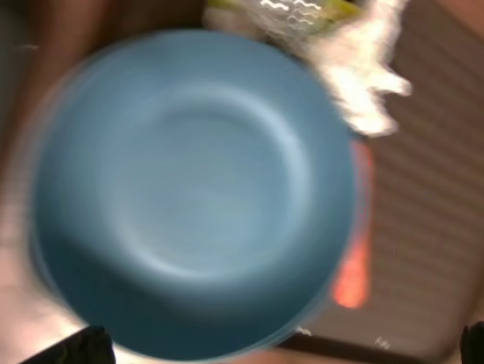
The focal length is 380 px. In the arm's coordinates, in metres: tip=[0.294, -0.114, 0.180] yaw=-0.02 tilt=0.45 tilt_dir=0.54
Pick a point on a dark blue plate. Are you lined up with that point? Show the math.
Dark blue plate: at (193, 219)
Going straight down, the gripper lands at: (183, 202)
Error right in the image ≈ 0.006 m
Error up in the image ≈ -0.012 m
Image right, in the arm's axes = (cos(yaw), sin(yaw)) = (cos(-0.02), sin(-0.02)) = (1.000, -0.020)
Image up, in the arm's axes = (-sin(yaw), cos(yaw)) = (0.020, 1.000)
Move = error right × image right + error up × image up = 0.006 × (1.000, -0.020) + (-0.012) × (0.020, 1.000) = (0.006, -0.012) m
Goal = tip + move = (0.294, -0.114) + (0.006, -0.012) = (0.300, -0.126) m
Distance to move = √(0.006² + (-0.012)²) = 0.013 m
Lined up (within 0.02 m)? 0.013 < 0.02, so yes
